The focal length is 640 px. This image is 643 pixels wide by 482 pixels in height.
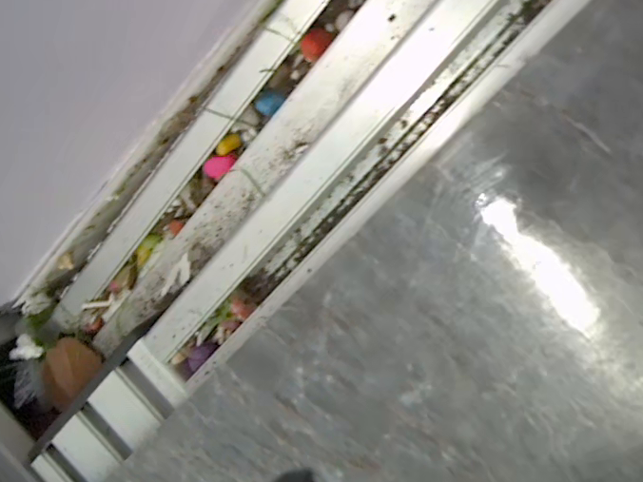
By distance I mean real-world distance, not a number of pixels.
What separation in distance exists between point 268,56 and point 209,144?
40mm

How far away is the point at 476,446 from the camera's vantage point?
16.1 centimetres

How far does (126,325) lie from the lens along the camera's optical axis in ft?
0.962

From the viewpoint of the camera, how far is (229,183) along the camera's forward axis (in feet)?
0.782

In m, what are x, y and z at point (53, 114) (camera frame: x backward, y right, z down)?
(-0.204, -0.067, -0.034)

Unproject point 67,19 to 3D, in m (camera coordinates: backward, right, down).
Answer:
(-0.169, -0.054, -0.049)

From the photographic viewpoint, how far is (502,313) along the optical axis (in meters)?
0.143

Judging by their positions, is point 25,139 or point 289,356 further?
point 25,139

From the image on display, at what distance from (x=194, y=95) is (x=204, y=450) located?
103 mm

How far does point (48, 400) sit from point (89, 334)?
0.030 metres

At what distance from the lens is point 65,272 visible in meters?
0.305

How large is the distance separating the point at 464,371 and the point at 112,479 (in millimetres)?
133

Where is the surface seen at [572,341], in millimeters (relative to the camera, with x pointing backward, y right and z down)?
(-136, 55, 21)

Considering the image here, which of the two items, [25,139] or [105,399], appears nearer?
[25,139]

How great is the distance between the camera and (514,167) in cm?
12.8

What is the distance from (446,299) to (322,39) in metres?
0.091

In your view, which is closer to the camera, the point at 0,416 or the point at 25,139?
the point at 25,139

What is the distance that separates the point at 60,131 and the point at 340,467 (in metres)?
0.119

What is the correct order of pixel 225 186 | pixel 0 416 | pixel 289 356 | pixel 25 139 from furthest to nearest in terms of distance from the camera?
pixel 0 416 → pixel 225 186 → pixel 25 139 → pixel 289 356

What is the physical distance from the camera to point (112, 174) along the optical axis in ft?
0.870

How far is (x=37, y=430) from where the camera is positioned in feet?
1.071

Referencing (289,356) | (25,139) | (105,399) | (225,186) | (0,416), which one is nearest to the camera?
(289,356)

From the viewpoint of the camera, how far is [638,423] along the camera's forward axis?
134 mm
